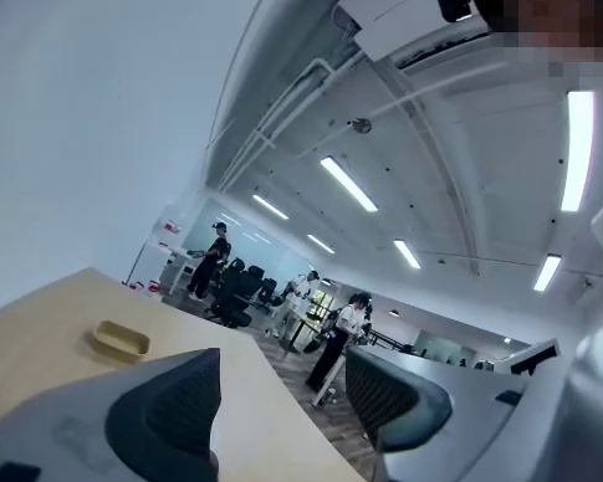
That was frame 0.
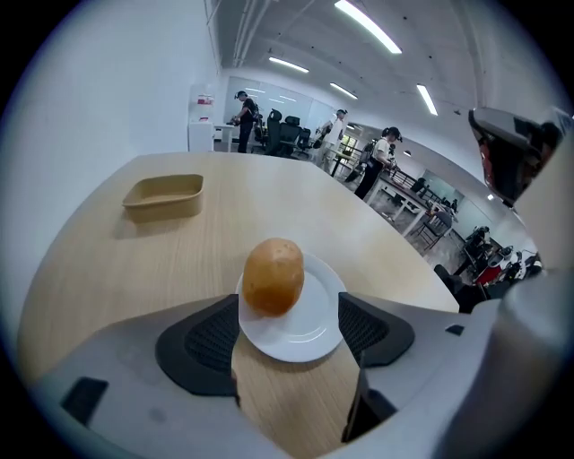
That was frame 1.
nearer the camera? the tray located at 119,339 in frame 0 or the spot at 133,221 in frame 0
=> the tray located at 119,339 in frame 0
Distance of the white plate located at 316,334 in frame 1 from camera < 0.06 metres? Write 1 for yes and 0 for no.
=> 0
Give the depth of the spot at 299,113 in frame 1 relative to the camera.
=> 3.80 metres
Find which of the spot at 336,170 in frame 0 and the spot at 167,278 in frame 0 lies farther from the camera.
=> the spot at 167,278 in frame 0
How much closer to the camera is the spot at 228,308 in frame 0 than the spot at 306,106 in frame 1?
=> 1.56 metres
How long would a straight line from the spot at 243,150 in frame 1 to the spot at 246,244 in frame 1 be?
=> 3.14 metres
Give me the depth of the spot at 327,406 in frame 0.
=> 1.70 metres
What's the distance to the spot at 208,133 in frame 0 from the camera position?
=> 1.52 metres
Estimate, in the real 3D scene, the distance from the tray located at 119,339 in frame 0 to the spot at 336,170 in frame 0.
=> 2.52 metres
